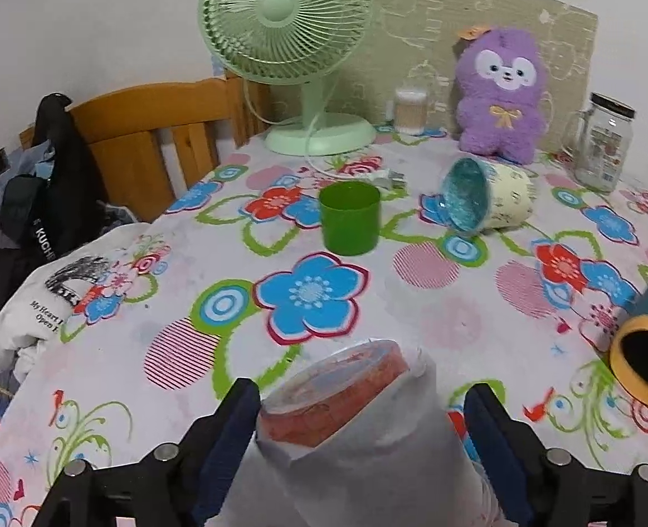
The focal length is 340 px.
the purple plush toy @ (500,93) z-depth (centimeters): 39.6
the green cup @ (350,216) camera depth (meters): 0.264
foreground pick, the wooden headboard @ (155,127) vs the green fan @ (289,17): green fan
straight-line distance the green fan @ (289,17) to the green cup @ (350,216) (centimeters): 25.9
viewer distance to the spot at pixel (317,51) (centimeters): 35.8
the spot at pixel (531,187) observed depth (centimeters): 27.0
